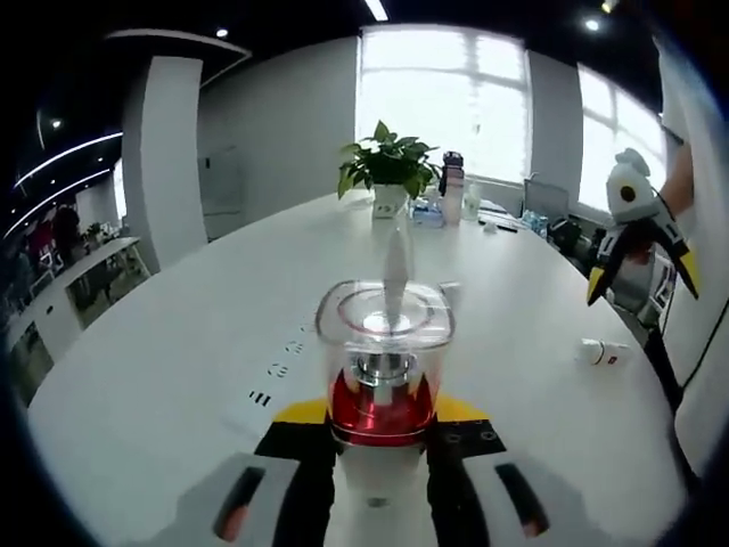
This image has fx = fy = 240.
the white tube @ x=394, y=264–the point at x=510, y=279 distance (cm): 44.9
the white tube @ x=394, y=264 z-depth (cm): 8.4
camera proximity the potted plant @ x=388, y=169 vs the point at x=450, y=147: potted plant @ x=388, y=169
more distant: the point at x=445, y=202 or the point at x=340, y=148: point at x=340, y=148
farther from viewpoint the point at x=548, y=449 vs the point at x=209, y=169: point at x=209, y=169
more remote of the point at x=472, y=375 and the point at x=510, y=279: point at x=510, y=279
